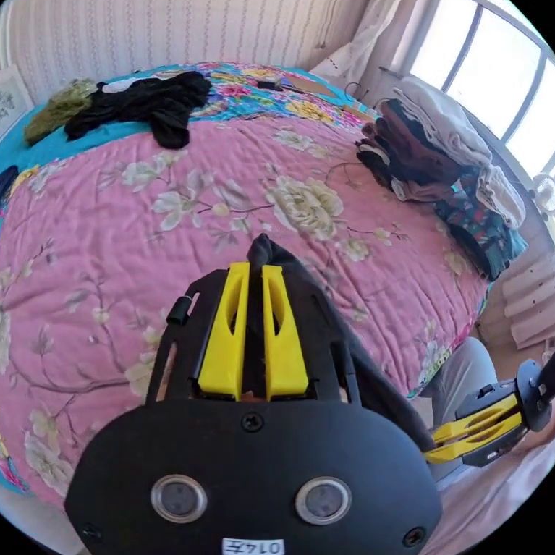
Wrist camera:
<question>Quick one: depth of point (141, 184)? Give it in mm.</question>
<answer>313 mm</answer>
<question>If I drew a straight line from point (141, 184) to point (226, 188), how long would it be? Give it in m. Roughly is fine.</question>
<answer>0.17 m</answer>
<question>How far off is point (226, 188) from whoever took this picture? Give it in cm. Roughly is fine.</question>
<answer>36 cm</answer>
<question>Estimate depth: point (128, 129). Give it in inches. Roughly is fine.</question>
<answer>15 in</answer>
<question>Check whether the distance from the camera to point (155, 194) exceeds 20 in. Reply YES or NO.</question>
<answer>NO</answer>
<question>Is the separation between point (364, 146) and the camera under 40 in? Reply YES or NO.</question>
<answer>YES</answer>
